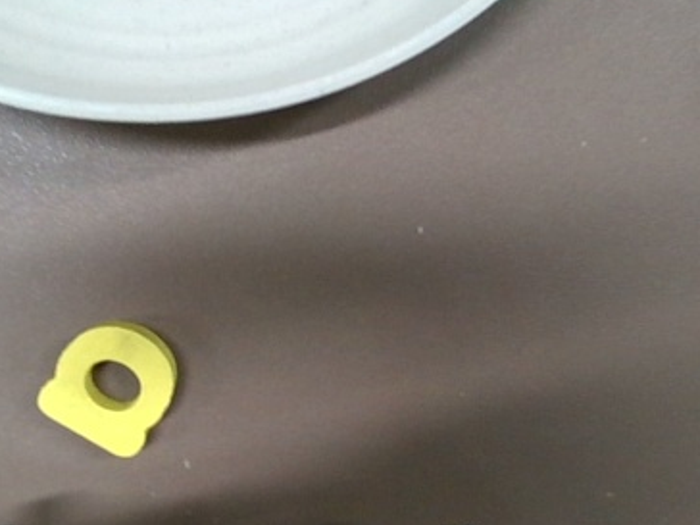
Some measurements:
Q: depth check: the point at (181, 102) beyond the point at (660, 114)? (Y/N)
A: N
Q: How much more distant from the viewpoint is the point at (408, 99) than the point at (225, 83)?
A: approximately 2.5 cm
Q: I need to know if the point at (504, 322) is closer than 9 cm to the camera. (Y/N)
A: N
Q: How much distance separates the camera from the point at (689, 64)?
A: approximately 17.7 cm
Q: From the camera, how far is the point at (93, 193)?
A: approximately 15.6 cm
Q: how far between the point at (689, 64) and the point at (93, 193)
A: approximately 13.7 cm
